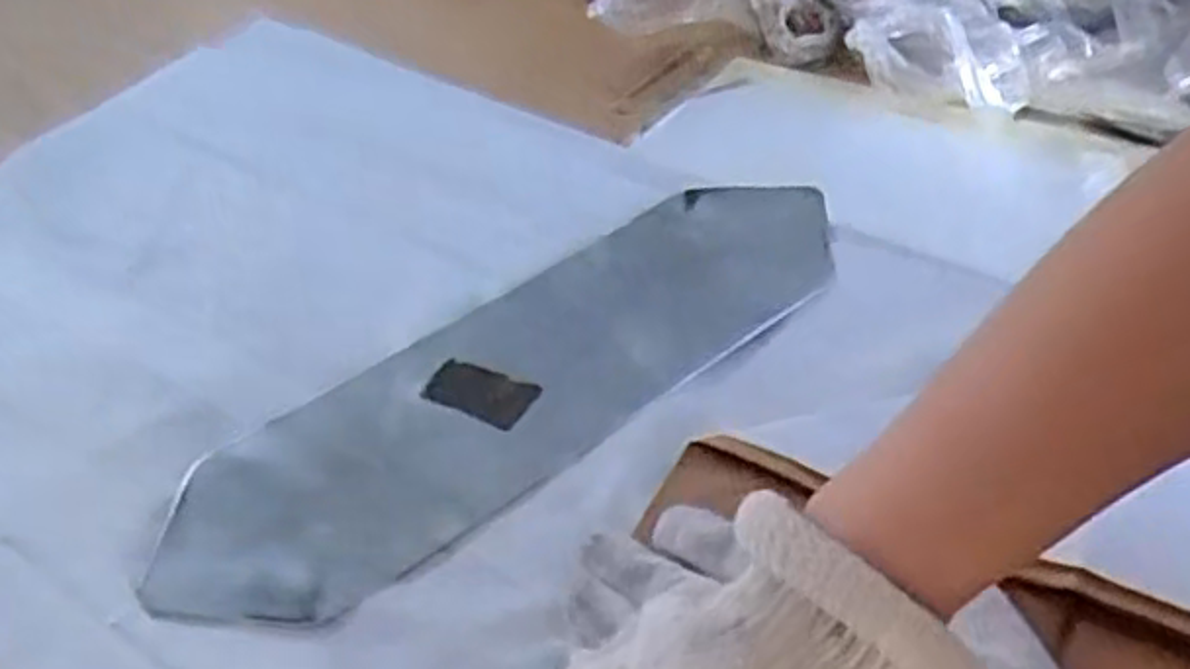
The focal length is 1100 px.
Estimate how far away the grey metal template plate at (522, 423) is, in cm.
45.7
